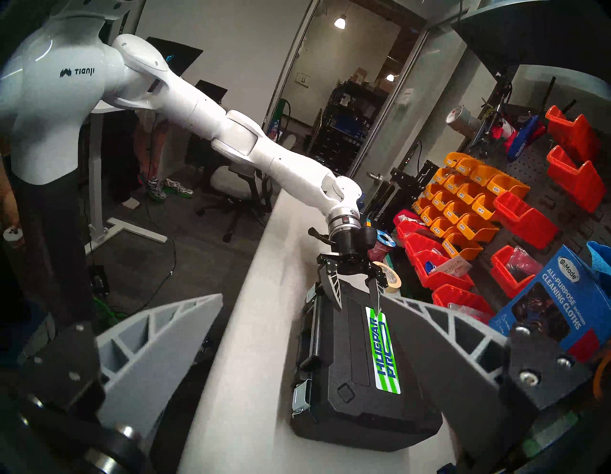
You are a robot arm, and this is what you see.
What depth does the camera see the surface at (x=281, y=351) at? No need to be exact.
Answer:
409 mm.
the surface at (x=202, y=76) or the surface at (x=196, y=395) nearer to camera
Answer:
The surface at (x=196, y=395).
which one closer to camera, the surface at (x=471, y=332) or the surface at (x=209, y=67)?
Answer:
The surface at (x=471, y=332).
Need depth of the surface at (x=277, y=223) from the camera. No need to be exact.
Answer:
758 mm.
